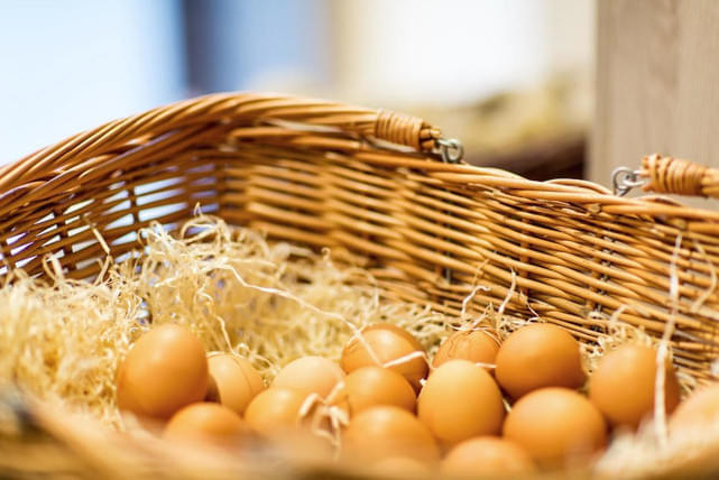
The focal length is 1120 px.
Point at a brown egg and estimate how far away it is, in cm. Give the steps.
Location: (556, 426)
Edges: (507, 418), (606, 434)
Span in pixels = √((606 - 507)² + (434 - 418)²) = 100 px
Physical span ≈ 5.0 cm
Depth = focal length · physical span / span in pixels = 1120 · 5.0 / 100 = 56.0 cm
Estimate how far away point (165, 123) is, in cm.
74.1
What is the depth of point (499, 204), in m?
0.69
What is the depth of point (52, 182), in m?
0.68
